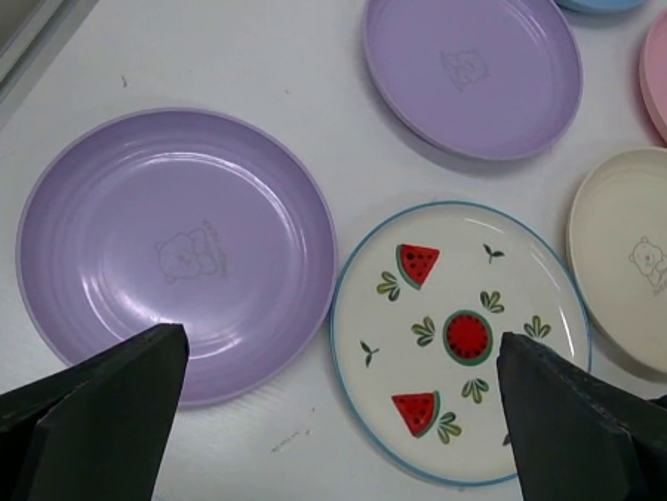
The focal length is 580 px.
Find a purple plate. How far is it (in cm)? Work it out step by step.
Position in the image: (172, 215)
Opposite edges: (30, 197), (327, 304)
Apparent span = √((327 - 30)² + (304 - 197)²) = 316 px
True span ≈ 19.9 cm
Depth = focal length × true span / apparent span = 580 × 19.9 / 316 = 36.5 cm
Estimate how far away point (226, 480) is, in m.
0.371
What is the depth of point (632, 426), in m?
0.084
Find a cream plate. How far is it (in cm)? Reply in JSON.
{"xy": [445, 277], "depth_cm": 44.5}
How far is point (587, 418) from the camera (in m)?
0.090
